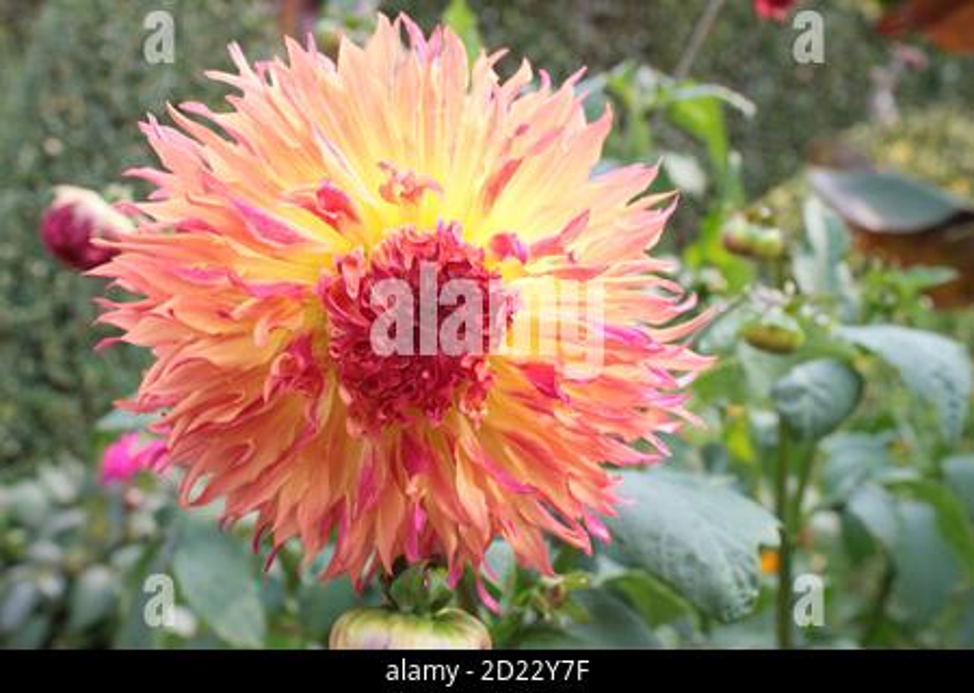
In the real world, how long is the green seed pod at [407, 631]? 37 millimetres
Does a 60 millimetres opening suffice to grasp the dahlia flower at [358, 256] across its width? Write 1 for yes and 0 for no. 0
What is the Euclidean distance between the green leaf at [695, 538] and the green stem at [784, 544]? 106 millimetres
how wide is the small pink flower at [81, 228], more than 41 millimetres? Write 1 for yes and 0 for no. 0
